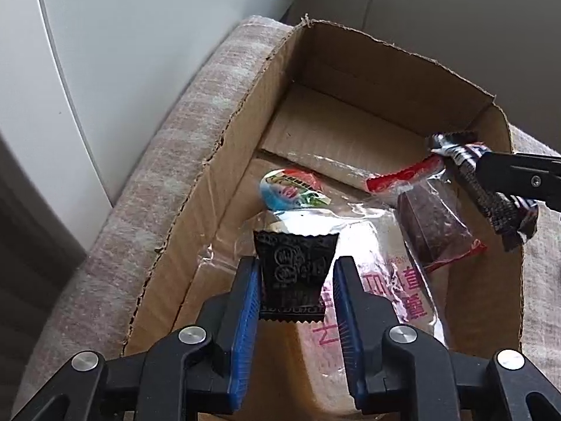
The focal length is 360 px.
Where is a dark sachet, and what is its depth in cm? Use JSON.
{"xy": [295, 261], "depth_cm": 12.0}
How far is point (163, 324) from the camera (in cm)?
14.7
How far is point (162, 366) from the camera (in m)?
0.066
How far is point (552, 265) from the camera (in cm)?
25.3
